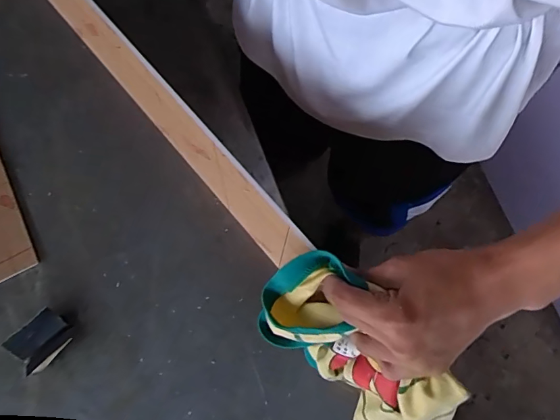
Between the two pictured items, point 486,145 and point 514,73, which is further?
point 486,145

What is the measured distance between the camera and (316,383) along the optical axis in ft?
1.701

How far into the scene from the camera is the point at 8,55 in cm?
61.7

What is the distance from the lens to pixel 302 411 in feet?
1.672

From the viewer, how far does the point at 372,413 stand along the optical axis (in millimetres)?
389

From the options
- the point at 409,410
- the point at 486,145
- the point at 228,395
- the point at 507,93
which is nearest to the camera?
the point at 409,410

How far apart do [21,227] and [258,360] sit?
0.352 metres

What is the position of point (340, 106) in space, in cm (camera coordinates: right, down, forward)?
(6.3, -10.8, 45.6)

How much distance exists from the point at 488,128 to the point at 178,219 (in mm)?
374

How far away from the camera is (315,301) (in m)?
0.368

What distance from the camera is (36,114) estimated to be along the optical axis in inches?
24.15

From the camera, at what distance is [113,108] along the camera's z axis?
2.017 feet

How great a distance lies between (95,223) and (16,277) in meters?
0.119

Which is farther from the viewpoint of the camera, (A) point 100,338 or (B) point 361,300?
(A) point 100,338

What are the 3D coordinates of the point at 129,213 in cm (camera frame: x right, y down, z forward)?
(-20.0, 0.5, 57.6)

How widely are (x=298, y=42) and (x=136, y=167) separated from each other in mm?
288

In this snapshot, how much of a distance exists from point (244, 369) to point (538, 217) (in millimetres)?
963

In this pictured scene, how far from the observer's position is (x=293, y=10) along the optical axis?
1.350 feet

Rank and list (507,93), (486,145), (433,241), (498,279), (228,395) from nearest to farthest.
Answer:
(498,279) → (507,93) → (486,145) → (228,395) → (433,241)

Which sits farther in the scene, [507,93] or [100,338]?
[100,338]

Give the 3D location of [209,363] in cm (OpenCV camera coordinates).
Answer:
(-8.6, 18.5, 52.5)

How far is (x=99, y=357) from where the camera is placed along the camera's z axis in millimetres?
534

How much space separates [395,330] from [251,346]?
287 millimetres
